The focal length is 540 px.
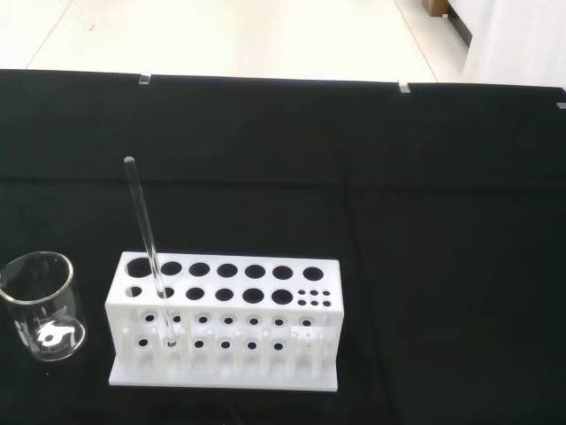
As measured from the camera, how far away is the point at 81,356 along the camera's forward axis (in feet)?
1.85

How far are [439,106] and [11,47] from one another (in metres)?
2.19

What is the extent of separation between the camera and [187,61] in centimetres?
252.4

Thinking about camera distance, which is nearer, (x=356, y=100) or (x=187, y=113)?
(x=187, y=113)

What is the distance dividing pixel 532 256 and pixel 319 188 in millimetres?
303

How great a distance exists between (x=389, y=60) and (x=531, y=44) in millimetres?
1513

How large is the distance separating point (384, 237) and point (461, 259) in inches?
4.01

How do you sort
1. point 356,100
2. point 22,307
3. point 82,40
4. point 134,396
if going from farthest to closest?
1. point 82,40
2. point 356,100
3. point 134,396
4. point 22,307

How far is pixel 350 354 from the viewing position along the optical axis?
586mm

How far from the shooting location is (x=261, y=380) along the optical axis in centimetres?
55.2

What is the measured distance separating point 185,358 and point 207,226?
224 millimetres

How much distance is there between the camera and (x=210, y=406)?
0.53 metres

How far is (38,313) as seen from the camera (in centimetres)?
50.7

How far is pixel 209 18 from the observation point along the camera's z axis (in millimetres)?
2924

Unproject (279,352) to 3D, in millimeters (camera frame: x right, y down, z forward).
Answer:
(-7, 145, 560)

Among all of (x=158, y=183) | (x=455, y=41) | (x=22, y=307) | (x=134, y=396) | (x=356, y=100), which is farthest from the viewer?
(x=455, y=41)

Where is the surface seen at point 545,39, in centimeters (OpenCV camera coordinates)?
(58.4, -39.2, 122.8)

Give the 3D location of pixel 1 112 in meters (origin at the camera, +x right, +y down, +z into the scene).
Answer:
(-0.470, -0.168, 0.902)

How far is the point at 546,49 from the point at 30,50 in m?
2.17

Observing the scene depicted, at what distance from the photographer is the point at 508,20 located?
1.41 metres

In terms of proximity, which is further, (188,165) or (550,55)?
(550,55)

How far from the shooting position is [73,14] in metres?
2.81

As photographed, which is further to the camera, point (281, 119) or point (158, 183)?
point (281, 119)
